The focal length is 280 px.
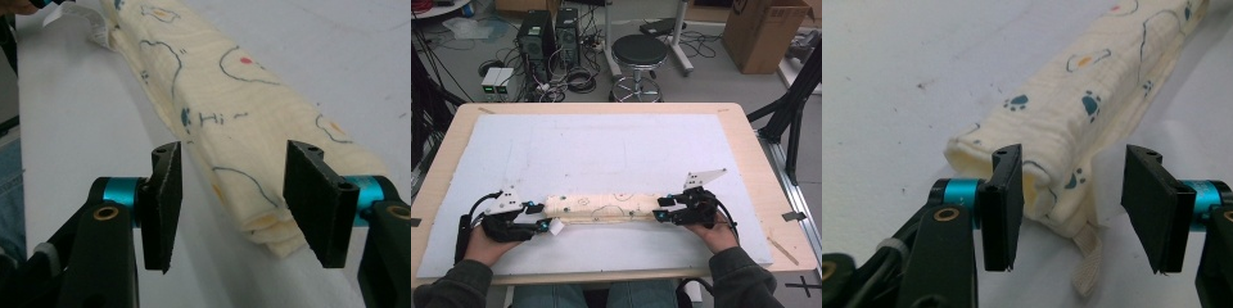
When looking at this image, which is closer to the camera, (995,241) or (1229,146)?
(995,241)

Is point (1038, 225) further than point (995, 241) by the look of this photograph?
Yes

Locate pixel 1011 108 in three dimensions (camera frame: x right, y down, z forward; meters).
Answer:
(-0.008, -0.024, 0.148)

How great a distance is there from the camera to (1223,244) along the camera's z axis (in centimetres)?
5.9

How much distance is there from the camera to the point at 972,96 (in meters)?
0.206

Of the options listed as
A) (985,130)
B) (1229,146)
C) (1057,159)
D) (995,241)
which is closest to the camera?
(995,241)

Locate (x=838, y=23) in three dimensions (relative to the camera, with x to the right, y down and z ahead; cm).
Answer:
(-17.6, -12.1, 27.1)

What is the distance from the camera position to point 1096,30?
20.2cm

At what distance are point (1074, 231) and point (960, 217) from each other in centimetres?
8.0

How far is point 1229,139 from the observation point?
17.6cm

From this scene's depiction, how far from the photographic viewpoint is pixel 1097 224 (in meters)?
0.138

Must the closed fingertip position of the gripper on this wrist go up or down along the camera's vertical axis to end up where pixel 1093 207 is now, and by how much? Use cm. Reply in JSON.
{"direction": "down", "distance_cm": 1.8}

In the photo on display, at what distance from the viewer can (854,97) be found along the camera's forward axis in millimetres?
208

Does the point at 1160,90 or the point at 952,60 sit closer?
the point at 1160,90

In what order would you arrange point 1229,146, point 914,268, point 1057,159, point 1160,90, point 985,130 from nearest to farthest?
point 914,268, point 1057,159, point 985,130, point 1229,146, point 1160,90

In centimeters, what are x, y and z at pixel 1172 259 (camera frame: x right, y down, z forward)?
(3.8, 2.8, 7.1)

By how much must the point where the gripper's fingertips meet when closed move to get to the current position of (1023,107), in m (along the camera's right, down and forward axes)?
(-0.019, -0.032, 0.034)

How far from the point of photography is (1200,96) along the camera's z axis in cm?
20.0

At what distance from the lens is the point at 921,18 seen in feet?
0.898

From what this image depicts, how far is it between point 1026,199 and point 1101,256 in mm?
56

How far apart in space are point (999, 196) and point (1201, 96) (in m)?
0.195

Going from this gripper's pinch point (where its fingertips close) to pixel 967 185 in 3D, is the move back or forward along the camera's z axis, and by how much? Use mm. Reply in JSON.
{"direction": "back", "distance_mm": 31}

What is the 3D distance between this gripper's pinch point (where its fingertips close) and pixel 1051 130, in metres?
0.022

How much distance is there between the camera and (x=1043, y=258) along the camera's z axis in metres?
0.136

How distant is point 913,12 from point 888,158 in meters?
0.180

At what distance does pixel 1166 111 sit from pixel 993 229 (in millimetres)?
168

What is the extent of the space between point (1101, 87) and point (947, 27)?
0.176 metres
